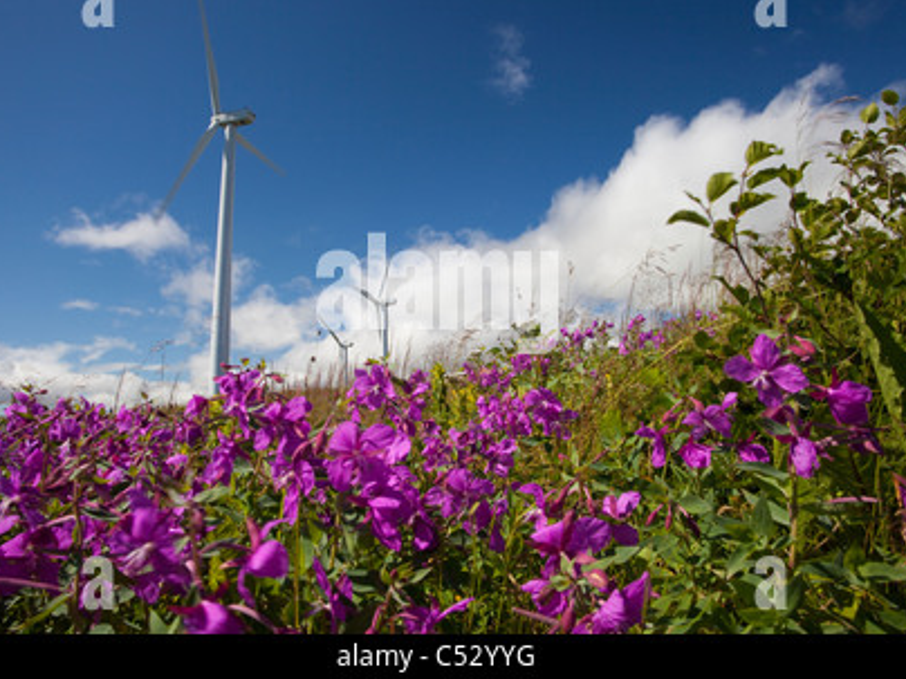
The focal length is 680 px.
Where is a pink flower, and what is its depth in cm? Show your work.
Position in the image: (768, 373)
Endpoints: (734, 357), (803, 388)
Size in the image = √((803 - 734)² + (388 - 357)²) = 76 px
Physical size ≈ 4.5 cm
Distance from the camera = focal length × physical size / size in the image = 680 × 4.5 / 76 = 40.3 cm
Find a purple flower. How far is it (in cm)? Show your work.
Position in the image: (149, 550)
Endpoints: (137, 505), (155, 601)
Size in the image = √((155 - 137)² + (601 - 505)²) = 98 px
Physical size ≈ 4.5 cm
Distance from the camera = focal length × physical size / size in the image = 680 × 4.5 / 98 = 31.2 cm
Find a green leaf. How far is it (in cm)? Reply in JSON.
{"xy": [889, 366], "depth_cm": 51.1}
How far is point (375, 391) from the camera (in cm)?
57.4
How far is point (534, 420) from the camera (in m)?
0.655
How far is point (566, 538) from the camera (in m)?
0.354
